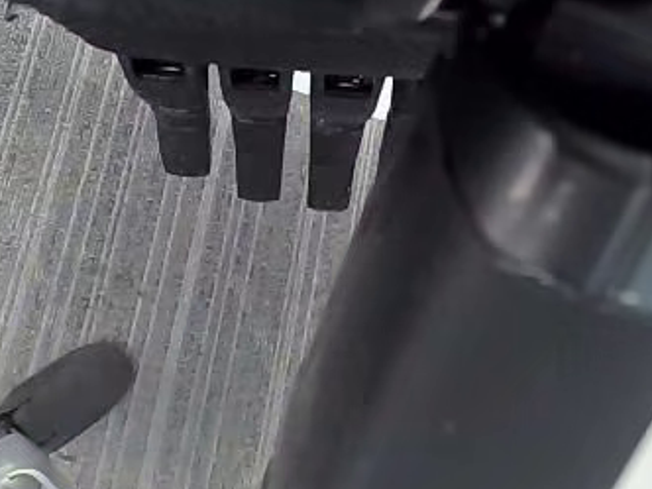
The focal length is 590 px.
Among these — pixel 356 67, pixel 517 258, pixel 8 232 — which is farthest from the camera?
pixel 8 232

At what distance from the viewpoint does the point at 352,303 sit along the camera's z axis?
6.4cm

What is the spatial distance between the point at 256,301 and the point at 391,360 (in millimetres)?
609

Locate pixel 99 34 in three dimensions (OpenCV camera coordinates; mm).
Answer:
(-30, -28, 77)

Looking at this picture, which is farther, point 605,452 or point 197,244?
point 197,244

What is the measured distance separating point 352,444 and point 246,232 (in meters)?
0.612

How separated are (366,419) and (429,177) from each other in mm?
26

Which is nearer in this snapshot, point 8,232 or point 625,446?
point 625,446

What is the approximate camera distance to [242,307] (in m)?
0.658

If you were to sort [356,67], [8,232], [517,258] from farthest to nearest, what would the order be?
1. [8,232]
2. [356,67]
3. [517,258]

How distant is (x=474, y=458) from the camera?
2.60 inches

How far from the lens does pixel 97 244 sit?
0.618 metres

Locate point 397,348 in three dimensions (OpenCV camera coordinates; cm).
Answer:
(0.7, 1.0, 6.1)

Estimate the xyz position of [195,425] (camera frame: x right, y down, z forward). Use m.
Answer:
(-0.134, 0.184, 0.625)

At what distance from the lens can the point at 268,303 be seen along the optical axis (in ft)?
2.187

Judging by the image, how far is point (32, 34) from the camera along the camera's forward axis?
62.5 centimetres

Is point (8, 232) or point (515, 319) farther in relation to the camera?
point (8, 232)

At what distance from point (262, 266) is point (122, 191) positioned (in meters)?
0.170

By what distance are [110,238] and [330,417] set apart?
601mm

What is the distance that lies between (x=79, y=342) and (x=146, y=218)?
140 mm

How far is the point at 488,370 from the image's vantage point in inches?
2.37

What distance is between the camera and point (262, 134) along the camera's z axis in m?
0.151

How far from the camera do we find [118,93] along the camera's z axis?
0.644 meters
